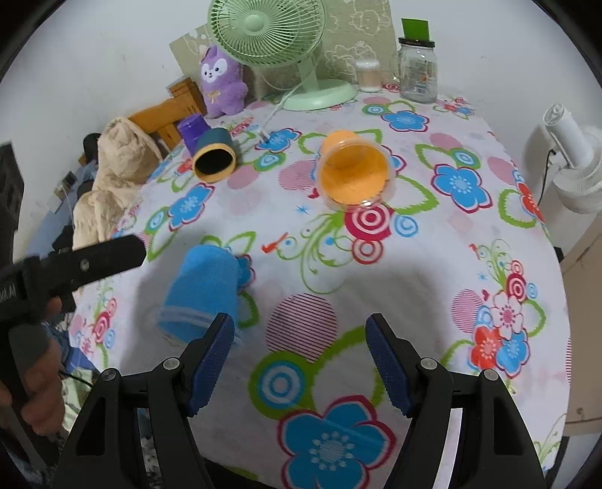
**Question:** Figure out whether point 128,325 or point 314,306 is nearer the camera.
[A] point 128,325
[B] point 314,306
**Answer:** B

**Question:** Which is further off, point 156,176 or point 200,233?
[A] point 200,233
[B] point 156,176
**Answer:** B

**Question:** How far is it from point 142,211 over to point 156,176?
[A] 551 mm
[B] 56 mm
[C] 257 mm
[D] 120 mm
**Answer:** D

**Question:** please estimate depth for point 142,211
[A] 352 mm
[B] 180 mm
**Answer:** A

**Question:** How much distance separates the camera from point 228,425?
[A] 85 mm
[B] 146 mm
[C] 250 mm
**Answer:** B

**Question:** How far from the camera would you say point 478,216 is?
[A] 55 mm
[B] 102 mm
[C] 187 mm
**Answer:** C

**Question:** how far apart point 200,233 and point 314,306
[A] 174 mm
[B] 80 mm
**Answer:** A

